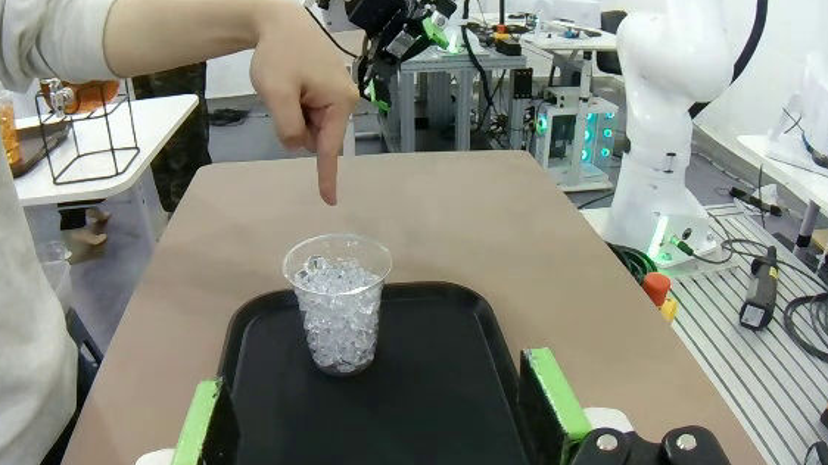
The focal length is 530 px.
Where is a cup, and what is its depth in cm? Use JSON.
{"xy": [338, 302], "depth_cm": 41.2}
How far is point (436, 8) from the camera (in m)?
0.52
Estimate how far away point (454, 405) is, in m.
0.43
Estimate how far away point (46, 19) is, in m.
0.38
